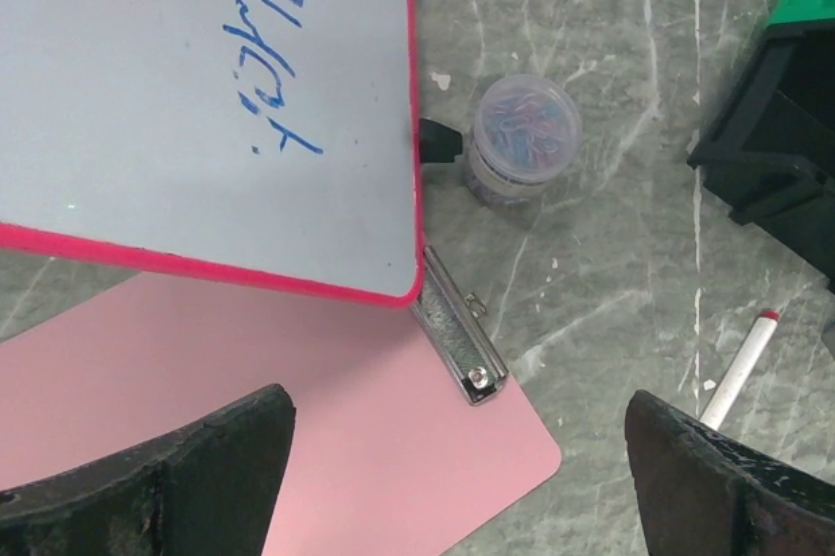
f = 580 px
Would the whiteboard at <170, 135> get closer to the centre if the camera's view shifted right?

no

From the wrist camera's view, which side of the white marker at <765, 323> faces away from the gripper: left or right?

right

